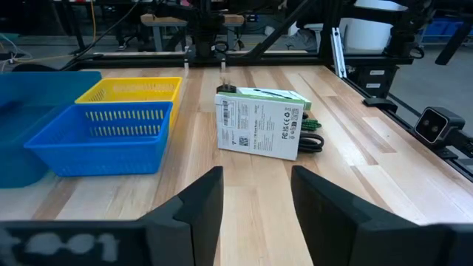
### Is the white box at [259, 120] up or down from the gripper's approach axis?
down

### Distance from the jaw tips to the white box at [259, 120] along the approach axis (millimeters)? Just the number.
215

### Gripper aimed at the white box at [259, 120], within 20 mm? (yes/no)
No.

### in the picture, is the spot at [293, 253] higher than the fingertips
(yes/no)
No.

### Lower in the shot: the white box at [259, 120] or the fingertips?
The fingertips.

